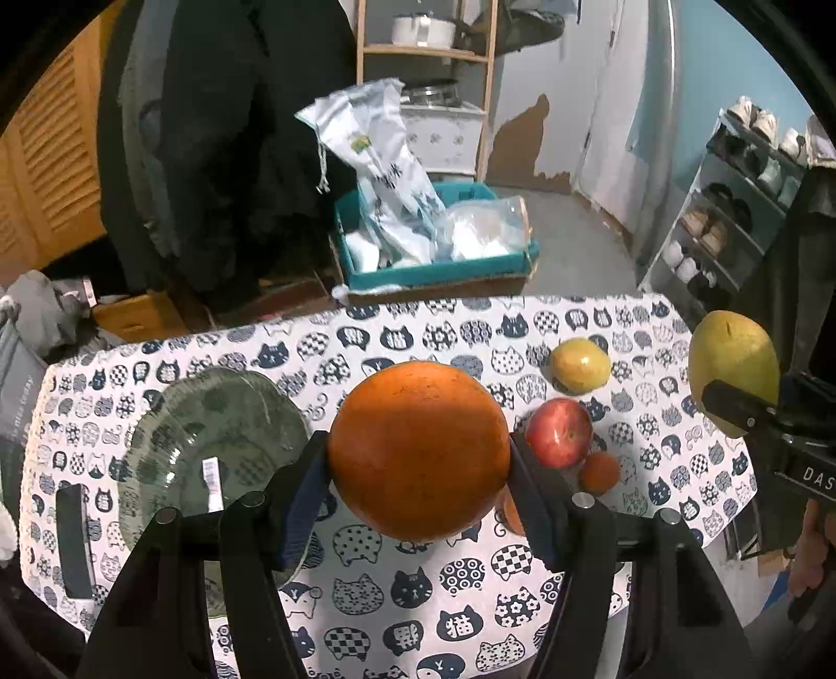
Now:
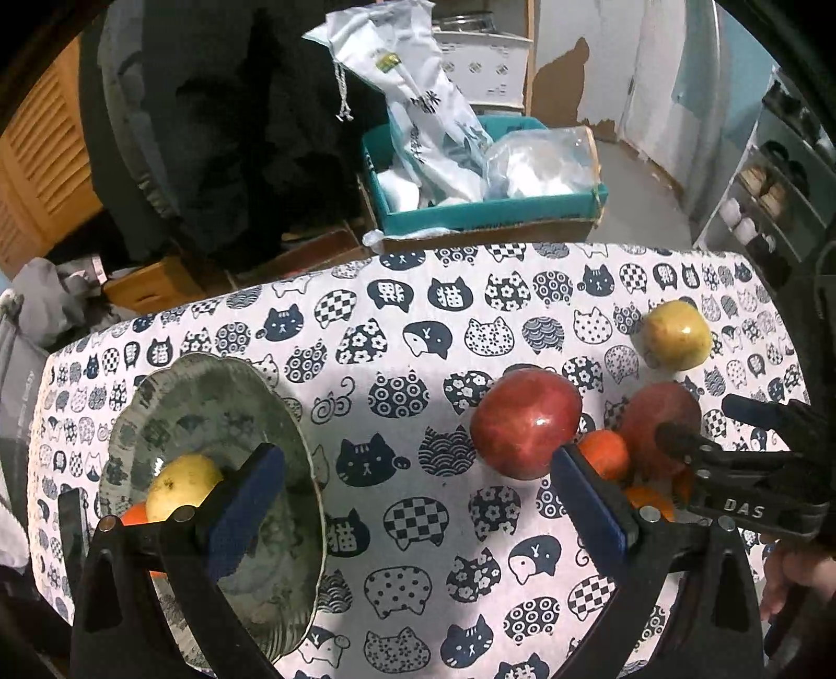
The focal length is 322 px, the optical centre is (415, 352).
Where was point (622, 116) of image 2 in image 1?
[577, 168]
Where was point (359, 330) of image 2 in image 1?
[330, 362]
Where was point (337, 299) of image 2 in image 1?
[314, 339]
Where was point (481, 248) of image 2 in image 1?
[421, 304]
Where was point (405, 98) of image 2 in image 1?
[372, 175]
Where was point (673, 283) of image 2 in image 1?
[584, 325]
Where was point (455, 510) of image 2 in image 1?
hidden
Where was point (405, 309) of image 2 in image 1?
[364, 349]
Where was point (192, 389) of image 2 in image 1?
[198, 402]
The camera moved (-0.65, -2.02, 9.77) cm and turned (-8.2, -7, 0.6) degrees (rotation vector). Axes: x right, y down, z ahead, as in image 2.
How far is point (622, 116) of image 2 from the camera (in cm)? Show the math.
Same point in image 1: (577, 168)
Lens distortion: too large to triangulate
Estimated depth ≈ 108.8 cm
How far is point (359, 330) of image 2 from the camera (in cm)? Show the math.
Same point in image 1: (330, 362)
Lens distortion: small
Without the rotation = (330, 362) rotated by (8.2, 7, -0.6) degrees = (371, 317)
Disparity in y = 317 - 330 = -13 px
Pixels from centre = 317 - 352 = -35 px
Depth = (focal length * move down - pixels from centre * move ahead) / disparity = (322 * (-2.02) - (-35) * 9.77) / (-13) = (-650.44 - (-341.95)) / (-13) = -308.49 / (-13) = 23.7 cm
